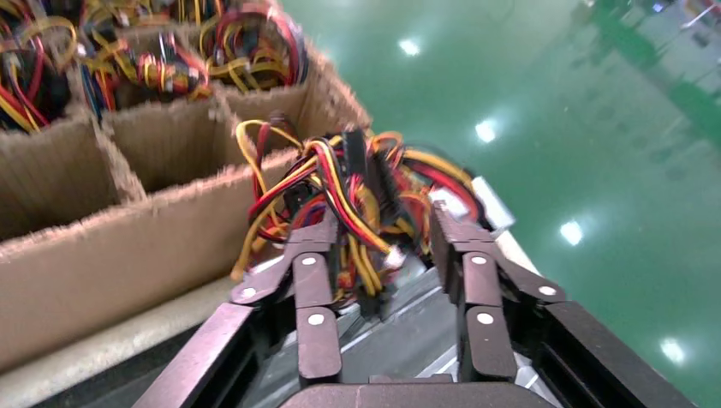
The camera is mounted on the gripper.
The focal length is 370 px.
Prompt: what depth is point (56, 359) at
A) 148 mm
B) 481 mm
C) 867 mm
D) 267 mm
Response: D

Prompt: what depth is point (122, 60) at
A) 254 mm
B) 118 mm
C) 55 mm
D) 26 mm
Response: A

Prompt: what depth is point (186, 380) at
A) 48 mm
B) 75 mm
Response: B

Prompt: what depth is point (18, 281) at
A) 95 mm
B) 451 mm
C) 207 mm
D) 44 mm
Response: C

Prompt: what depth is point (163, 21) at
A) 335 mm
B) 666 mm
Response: A

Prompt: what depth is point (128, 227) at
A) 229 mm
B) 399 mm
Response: A

